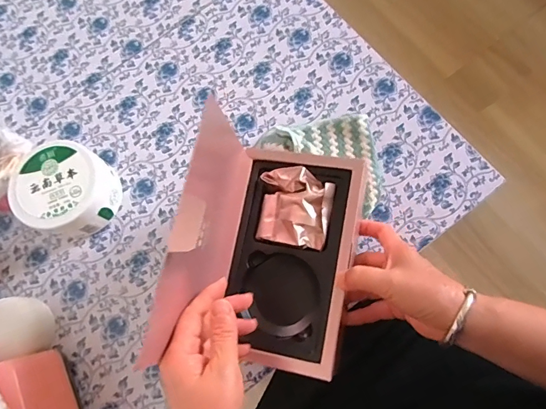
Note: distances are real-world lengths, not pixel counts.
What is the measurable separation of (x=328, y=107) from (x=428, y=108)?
112mm

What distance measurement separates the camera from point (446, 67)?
109.8cm

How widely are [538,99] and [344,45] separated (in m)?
0.91

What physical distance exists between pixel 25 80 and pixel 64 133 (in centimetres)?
10.2

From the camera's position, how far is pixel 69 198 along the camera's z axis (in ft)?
1.35

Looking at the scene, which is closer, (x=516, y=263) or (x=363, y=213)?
(x=363, y=213)

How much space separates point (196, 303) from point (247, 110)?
24.9 centimetres

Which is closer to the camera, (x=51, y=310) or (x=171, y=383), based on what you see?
(x=171, y=383)

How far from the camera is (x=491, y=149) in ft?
3.34

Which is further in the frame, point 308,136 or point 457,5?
point 457,5

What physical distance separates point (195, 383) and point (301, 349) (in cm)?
10.6

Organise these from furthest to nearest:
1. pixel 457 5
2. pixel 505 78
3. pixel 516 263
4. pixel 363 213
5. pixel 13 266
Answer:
pixel 457 5
pixel 505 78
pixel 516 263
pixel 13 266
pixel 363 213

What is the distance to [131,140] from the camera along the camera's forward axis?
0.48 metres

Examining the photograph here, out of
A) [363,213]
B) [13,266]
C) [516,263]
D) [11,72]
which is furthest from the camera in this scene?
[516,263]

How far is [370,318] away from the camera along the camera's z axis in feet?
1.23

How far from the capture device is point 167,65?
0.51m

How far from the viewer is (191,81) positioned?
1.629ft

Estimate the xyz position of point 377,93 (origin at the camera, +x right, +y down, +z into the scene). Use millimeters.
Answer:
(121, -128, 461)

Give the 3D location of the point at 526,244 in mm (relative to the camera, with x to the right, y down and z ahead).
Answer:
(613, 96, 948)

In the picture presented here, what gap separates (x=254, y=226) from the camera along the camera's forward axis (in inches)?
15.32

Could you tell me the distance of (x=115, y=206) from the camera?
0.46 metres

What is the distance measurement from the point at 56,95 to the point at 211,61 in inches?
7.74

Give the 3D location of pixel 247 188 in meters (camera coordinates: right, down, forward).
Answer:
(-0.024, -0.015, 0.393)
